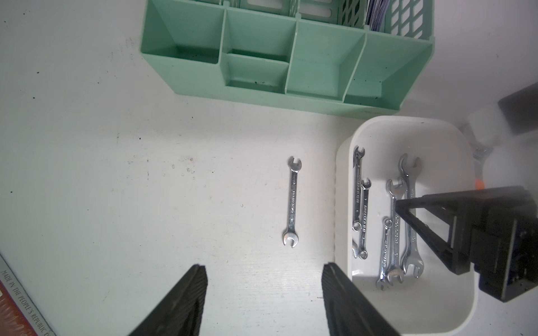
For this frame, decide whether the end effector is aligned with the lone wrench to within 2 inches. no
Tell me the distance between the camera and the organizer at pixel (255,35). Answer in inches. about 9 inches
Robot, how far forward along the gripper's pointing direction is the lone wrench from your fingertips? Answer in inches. about 6 inches
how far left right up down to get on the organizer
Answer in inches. left: 1 inch, then up: 5 inches
